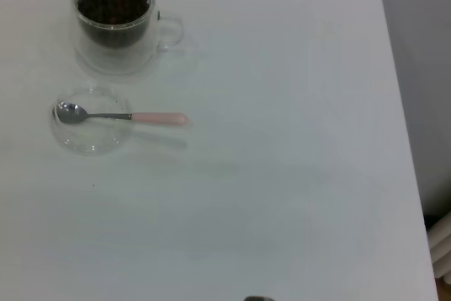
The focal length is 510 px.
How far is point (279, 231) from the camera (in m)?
0.50
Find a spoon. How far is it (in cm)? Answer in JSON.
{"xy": [72, 114], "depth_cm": 54.7}
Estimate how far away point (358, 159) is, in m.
0.55
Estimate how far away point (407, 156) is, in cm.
55.8
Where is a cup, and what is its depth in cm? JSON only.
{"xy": [113, 49], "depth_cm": 57.4}
